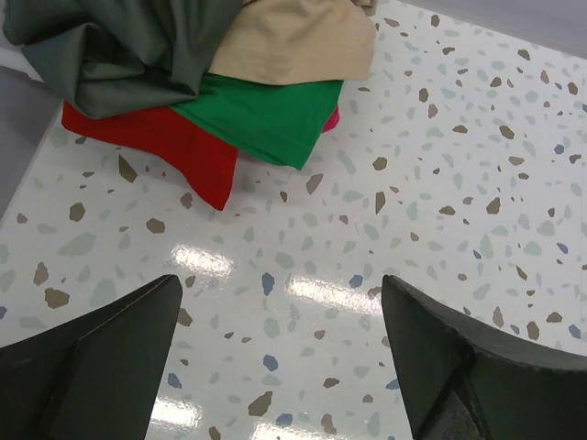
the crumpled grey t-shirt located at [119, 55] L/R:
Left
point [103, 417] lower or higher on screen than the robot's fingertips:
Lower
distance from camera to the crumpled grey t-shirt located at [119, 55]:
25 cm
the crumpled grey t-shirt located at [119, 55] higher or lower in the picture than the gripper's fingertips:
Higher
